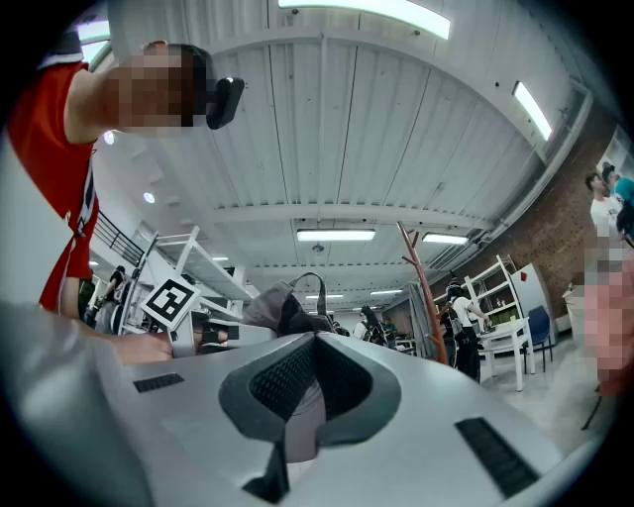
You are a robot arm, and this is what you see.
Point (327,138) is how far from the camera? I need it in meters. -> 1.35
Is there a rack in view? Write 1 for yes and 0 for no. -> 1
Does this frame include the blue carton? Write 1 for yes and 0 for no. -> 0
